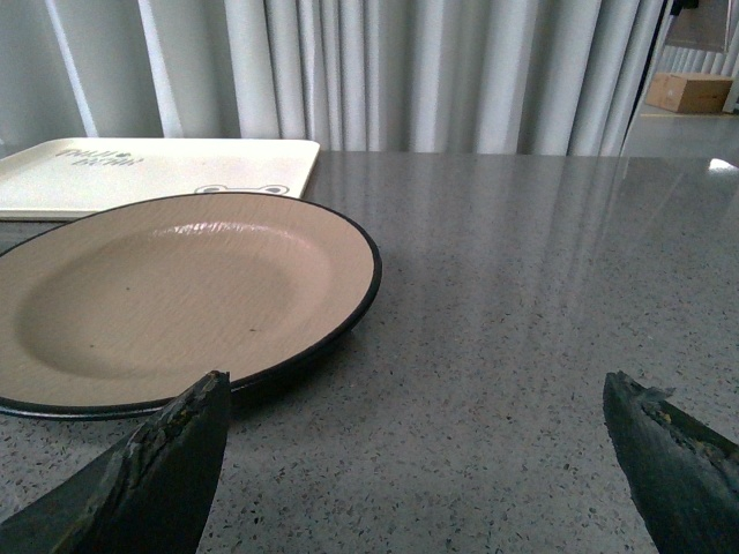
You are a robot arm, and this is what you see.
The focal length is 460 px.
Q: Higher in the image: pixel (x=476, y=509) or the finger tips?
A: In the image, the finger tips appear higher than pixel (x=476, y=509).
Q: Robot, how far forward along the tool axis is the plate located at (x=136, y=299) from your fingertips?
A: Measured along the approach axis, the fingertips are short of the plate located at (x=136, y=299) by 0.168 meters.
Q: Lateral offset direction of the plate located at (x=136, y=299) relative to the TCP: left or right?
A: With respect to the fingers, the plate located at (x=136, y=299) is located on the left.
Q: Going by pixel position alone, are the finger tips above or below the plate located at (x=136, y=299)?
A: The finger tips appear below the plate located at (x=136, y=299) in the picture.
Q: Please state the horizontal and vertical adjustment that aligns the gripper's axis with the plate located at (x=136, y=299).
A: The sideways and vertical offset from the gripper's axis to the plate located at (x=136, y=299) is 0.156 meters to the left and 0.084 meters down.
